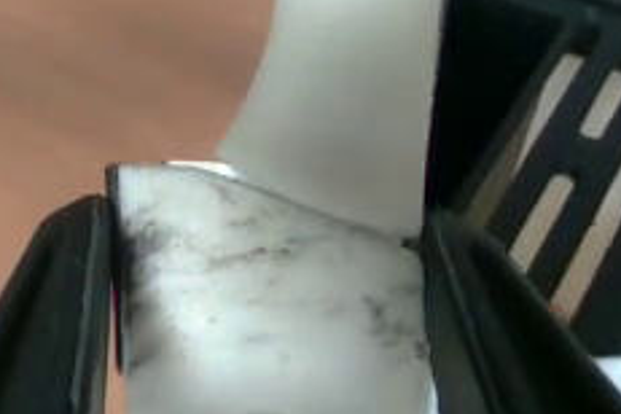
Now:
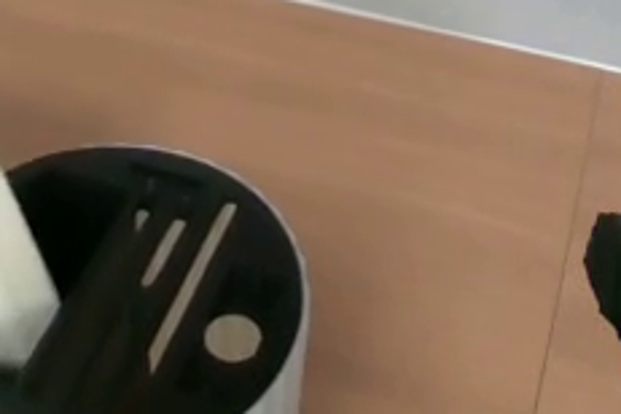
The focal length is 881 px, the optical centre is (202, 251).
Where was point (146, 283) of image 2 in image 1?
[590, 137]
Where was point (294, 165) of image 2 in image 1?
out of view
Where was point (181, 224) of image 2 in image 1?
out of view
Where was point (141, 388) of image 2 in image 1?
[595, 263]
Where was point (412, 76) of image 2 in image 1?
out of view
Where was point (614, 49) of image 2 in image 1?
out of view
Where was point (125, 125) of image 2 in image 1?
out of view
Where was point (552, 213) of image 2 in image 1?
out of view
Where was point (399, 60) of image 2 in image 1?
out of view
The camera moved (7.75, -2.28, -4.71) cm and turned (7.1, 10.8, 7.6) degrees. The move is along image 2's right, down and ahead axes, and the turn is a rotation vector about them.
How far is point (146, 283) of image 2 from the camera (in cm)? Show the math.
Same point in image 1: (590, 137)
Lens distortion: small
Corrected for the turn = (590, 137) rotated by (-7.1, -10.8, -7.6) degrees = (392, 214)
Shift in x = 392 - 146 = 246 px
Pixels from centre = 392 - 202 = 190 px
Depth = (focal length * move right - pixels from centre * move ahead) / shift = (881 * 7.75 - 190 * (-4.71)) / 246 = (6827.75 - (-894.9)) / 246 = 7722.65 / 246 = 31.4 cm
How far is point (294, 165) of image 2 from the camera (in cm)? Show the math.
Same point in image 1: out of view, so can't triangulate
Estimated depth: about 64.4 cm
